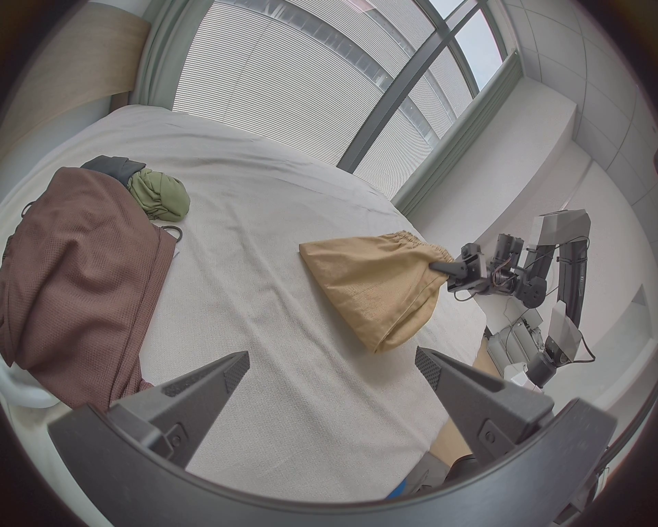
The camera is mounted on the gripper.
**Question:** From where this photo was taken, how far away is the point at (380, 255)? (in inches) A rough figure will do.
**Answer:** Around 12 in

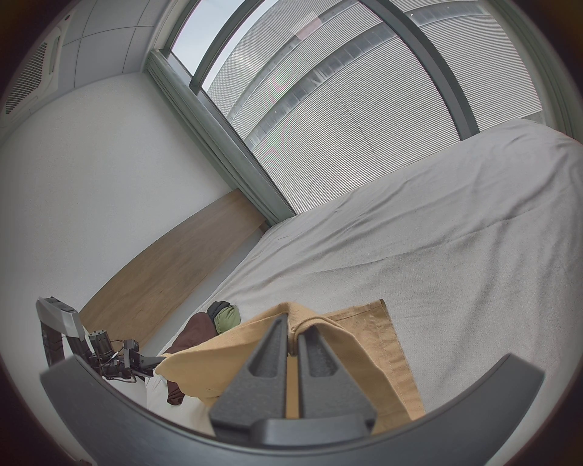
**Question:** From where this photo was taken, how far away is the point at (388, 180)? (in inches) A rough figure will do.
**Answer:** Around 27 in

